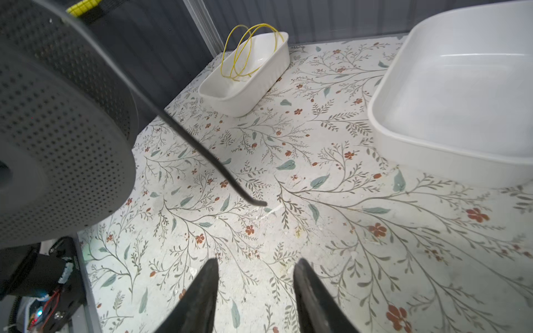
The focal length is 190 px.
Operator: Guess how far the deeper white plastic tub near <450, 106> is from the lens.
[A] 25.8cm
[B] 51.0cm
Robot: A
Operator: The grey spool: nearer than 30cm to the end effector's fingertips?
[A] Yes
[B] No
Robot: A
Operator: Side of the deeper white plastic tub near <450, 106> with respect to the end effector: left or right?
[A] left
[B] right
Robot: B
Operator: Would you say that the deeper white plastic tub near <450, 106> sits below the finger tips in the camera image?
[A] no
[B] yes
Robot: A
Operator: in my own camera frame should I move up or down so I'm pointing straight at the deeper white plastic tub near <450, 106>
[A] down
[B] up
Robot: B
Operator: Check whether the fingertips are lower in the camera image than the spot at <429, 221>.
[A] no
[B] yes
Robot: B
